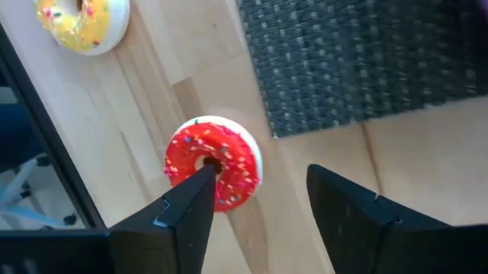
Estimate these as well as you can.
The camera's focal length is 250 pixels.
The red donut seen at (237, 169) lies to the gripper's left.
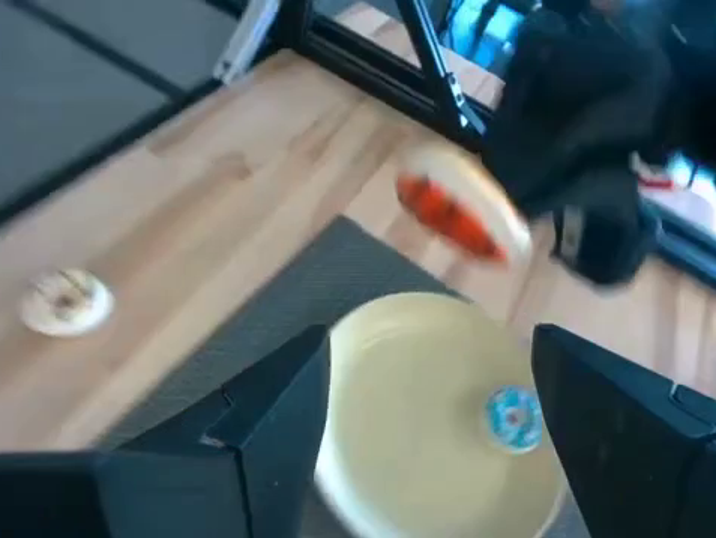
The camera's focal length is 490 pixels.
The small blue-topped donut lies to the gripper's right.
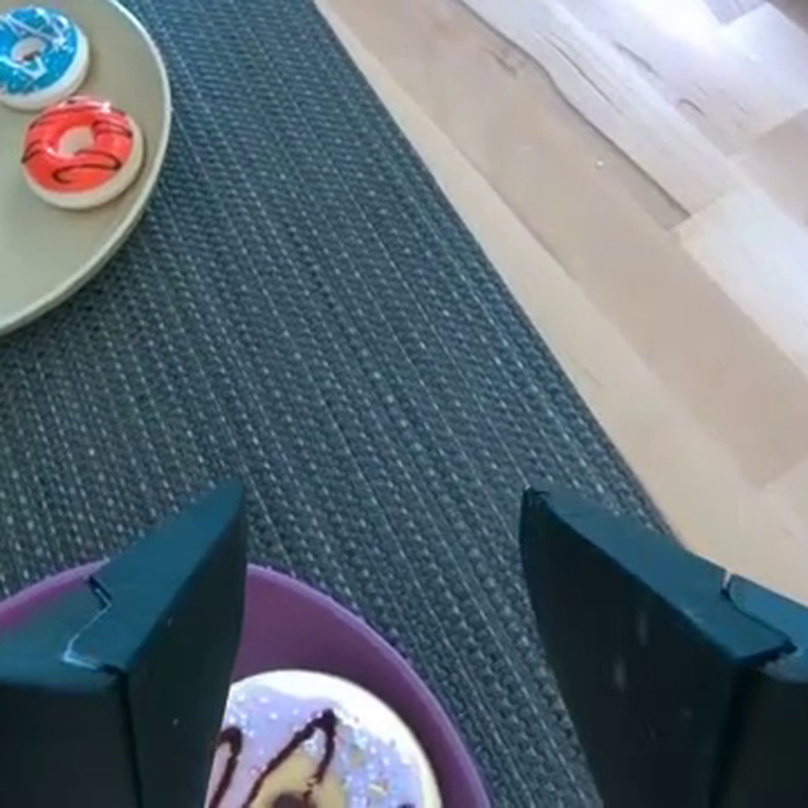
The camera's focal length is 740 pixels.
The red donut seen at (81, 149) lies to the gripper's left.
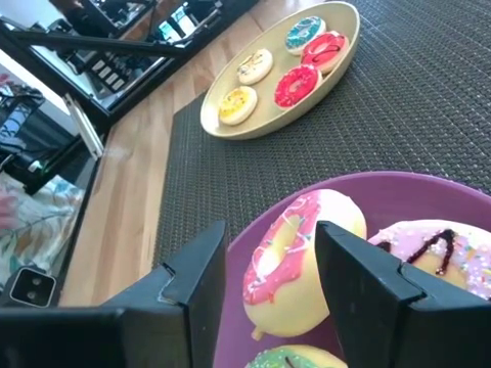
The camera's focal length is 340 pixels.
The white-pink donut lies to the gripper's right.
